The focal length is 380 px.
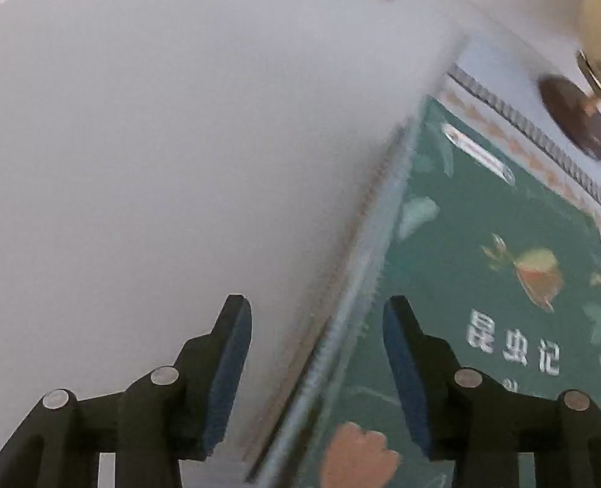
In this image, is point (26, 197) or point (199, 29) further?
point (199, 29)

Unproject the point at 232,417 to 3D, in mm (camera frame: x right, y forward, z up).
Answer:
(-35, 177, -89)

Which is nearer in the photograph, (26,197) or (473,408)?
(473,408)

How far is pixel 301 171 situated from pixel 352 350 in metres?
0.136

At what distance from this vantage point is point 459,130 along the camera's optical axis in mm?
202

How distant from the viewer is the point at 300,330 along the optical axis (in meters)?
0.204

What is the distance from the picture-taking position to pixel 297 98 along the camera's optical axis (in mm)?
266

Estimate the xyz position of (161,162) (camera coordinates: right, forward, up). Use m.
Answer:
(-0.086, 0.219, 0.049)

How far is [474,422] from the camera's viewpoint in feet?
0.224

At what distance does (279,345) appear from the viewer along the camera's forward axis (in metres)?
0.198

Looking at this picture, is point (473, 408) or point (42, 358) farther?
point (42, 358)

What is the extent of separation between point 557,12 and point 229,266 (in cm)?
54.2

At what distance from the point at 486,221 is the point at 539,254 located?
0.045 m

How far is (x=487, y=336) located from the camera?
0.159 meters

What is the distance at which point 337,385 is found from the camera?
0.435 feet

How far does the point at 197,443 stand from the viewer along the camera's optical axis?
6.9 centimetres

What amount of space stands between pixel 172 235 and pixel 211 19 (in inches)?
7.97

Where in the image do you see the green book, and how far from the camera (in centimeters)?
[490, 290], 16.8 centimeters
